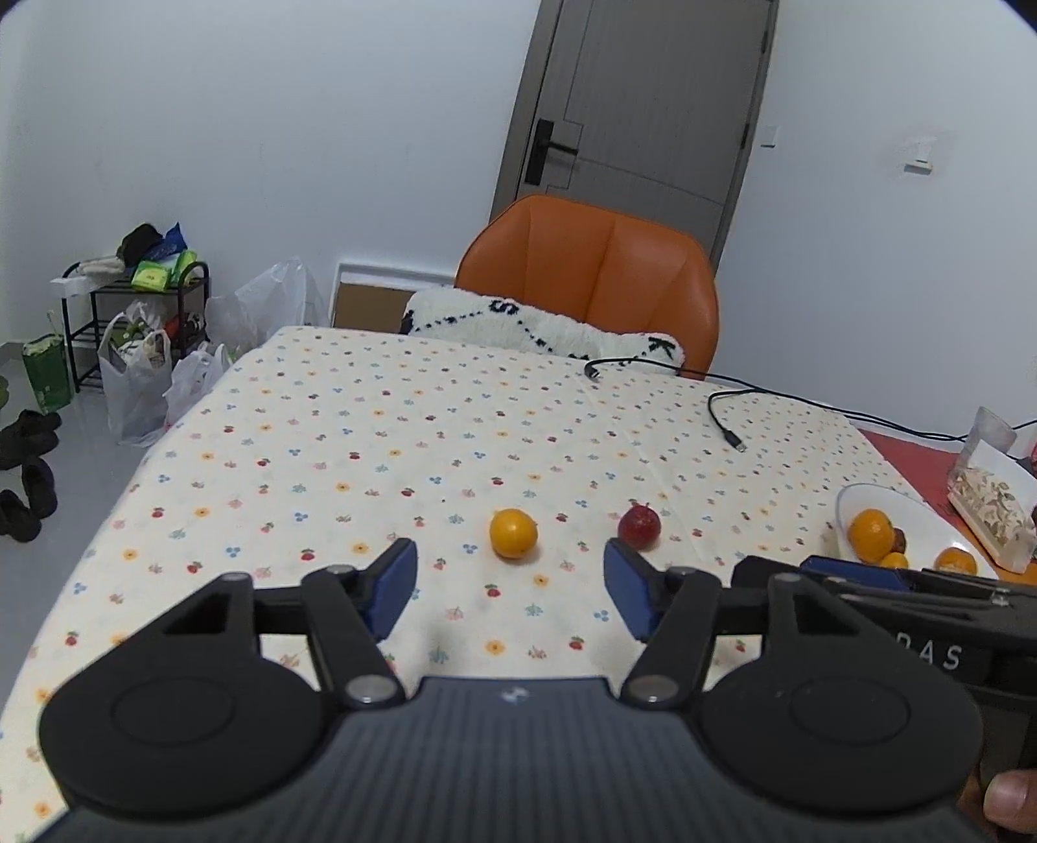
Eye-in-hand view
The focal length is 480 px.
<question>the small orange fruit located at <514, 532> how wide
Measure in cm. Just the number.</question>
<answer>2.4</answer>
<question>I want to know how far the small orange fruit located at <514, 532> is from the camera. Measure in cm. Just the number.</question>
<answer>23.1</answer>
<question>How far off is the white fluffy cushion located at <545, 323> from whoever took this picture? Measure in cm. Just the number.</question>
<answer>79.1</answer>
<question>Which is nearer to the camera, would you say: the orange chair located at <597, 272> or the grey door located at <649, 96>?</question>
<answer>orange chair</answer>
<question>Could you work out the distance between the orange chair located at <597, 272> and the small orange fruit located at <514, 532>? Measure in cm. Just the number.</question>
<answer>74.6</answer>
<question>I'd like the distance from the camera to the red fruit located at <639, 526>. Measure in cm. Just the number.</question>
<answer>25.8</answer>
